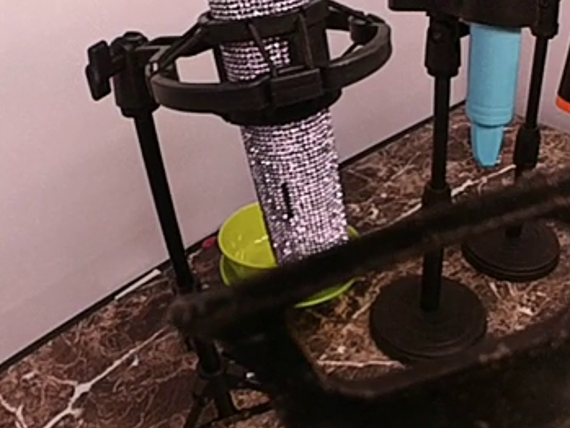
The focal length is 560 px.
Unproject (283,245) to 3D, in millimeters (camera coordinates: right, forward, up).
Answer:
(-1, 258, -15)

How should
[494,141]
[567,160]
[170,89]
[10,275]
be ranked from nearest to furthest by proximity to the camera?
[170,89], [494,141], [10,275], [567,160]

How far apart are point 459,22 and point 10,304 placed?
0.487m

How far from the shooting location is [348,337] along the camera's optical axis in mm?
499

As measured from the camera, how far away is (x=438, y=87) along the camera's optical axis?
0.368 m

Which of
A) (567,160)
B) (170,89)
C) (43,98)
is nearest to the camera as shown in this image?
(170,89)

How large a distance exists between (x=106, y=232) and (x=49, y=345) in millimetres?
132

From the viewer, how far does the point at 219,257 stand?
2.018ft

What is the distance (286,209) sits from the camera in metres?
0.243

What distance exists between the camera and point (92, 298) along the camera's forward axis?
0.597 meters

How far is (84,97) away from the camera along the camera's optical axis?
511 mm

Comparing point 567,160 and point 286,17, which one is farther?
point 567,160

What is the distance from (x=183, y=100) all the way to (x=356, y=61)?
0.199ft

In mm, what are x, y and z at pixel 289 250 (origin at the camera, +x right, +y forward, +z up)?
(2, 259, -17)

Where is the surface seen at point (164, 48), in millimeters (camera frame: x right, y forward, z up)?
(-54, 237, 73)

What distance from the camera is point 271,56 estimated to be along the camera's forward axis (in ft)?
0.659

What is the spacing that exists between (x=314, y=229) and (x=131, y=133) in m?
0.365

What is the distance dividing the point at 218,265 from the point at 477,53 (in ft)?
1.218

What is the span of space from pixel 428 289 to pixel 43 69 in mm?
400

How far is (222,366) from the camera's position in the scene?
386 mm

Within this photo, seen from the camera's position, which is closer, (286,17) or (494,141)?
(286,17)

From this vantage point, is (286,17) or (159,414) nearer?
(286,17)

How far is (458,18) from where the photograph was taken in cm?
33.1
